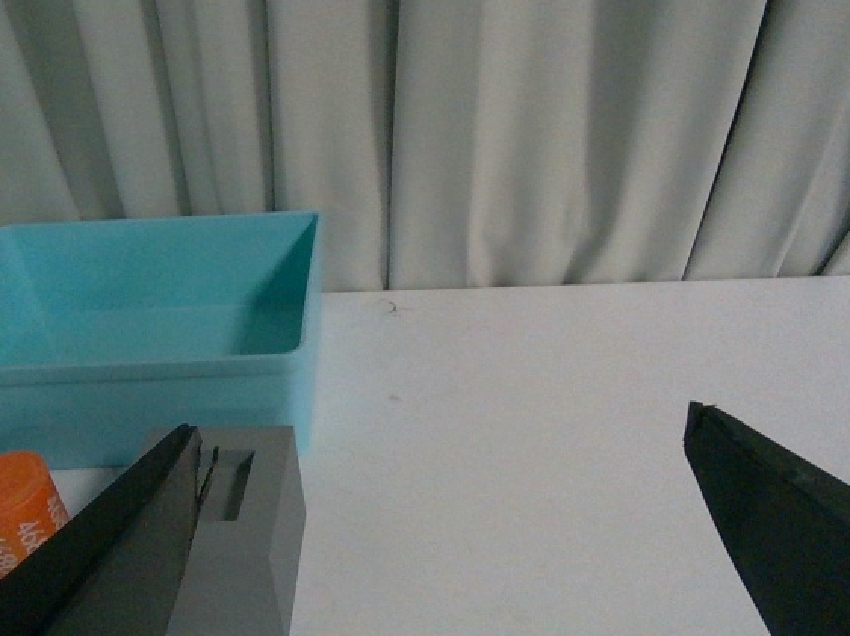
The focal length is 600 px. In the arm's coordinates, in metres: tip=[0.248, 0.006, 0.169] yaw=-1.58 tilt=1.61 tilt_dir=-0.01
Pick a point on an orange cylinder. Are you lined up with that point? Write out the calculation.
Orange cylinder: at (9, 506)
Where the gripper would land if lowered straight down: below the picture
Offset right in the picture ~ -0.208 m
Offset up in the picture ~ 0.150 m
Picture right, in the arm's axes = (cos(yaw), sin(yaw)) = (cos(-1.58), sin(-1.58)) = (-0.009, -1.000)
Picture up, in the arm's axes = (-sin(yaw), cos(yaw)) = (1.000, -0.009)
Move = offset right * picture right + offset up * picture up = -0.208 * (-0.009, -1.000) + 0.150 * (1.000, -0.009) = (0.152, 0.207) m
New position = tip + move = (0.248, 0.006) + (0.152, 0.207) = (0.400, 0.213) m
Length of the move = sqrt(0.152**2 + 0.207**2) = 0.257 m
Lined up (within 0.02 m)? 0.257 >= 0.02, so no
